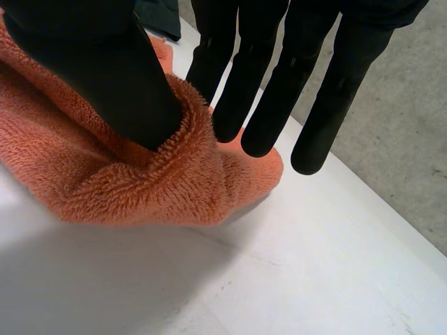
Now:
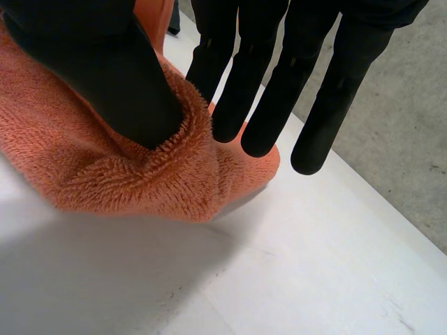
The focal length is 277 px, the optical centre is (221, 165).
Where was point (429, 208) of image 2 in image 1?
[432, 213]
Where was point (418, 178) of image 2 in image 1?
[420, 182]
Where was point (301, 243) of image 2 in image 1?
[305, 252]
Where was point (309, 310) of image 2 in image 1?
[315, 321]
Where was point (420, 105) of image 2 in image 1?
[422, 110]
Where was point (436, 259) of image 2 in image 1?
[440, 265]
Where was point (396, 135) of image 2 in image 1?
[397, 140]
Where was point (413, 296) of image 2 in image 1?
[419, 305]
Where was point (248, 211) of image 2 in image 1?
[252, 220]
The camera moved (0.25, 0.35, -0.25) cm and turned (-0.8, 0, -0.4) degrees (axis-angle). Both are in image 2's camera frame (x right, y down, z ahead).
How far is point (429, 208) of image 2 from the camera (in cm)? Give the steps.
Match in image 1: (432, 213)
Lens distortion: small
Without the rotation = (432, 213) rotated by (0.8, 0, 0.4) degrees = (431, 210)
Parallax in x = 431 - 429 = 2 px, too small to triangulate
Depth ≈ 53.9 cm
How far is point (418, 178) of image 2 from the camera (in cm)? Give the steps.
Match in image 1: (420, 182)
Lens distortion: small
Without the rotation = (420, 182) rotated by (0.8, 0, 0.4) degrees = (420, 180)
Parallax in x = 420 - 418 = 2 px, too small to triangulate
Depth ≈ 53.9 cm
